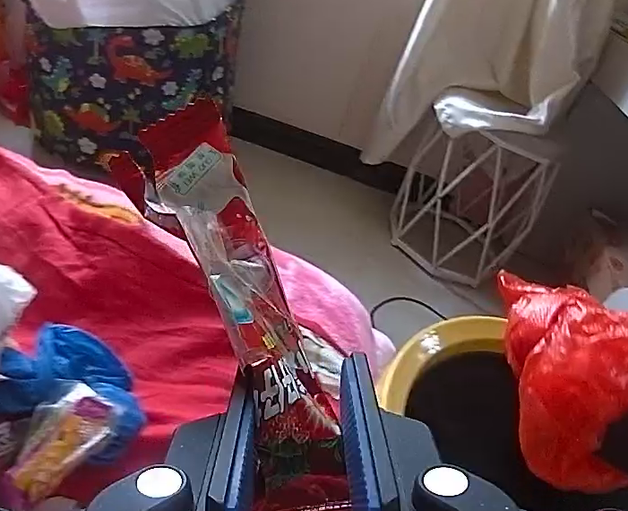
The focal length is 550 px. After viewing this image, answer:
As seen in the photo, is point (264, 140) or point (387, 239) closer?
point (387, 239)

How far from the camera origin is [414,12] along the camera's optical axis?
134.1cm

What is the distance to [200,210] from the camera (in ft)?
0.416

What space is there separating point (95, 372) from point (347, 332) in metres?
0.212

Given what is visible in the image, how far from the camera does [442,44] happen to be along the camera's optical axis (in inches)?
48.59

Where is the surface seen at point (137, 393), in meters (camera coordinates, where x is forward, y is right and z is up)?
(0.296, -0.100, -0.079)

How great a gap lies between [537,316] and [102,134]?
119.4cm

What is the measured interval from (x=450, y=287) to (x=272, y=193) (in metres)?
0.528

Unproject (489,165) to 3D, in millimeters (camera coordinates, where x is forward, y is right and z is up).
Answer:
(1298, 433, 220)

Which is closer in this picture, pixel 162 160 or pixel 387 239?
pixel 162 160

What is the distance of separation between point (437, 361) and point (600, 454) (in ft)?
0.818

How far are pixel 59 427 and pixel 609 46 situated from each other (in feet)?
4.636

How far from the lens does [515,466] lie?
457 mm

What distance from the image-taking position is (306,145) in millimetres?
1609

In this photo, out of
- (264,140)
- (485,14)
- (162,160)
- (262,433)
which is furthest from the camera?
(264,140)

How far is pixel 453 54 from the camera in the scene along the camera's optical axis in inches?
49.31

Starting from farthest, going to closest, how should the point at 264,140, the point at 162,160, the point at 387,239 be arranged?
1. the point at 264,140
2. the point at 387,239
3. the point at 162,160

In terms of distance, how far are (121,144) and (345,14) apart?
2.226 feet

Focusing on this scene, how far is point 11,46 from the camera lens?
1.400 metres

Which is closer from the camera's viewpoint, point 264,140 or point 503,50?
point 503,50

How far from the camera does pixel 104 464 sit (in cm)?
23.9

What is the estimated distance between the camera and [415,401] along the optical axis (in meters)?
0.372

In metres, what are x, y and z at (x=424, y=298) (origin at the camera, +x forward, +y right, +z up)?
(1.319, 0.267, -0.103)
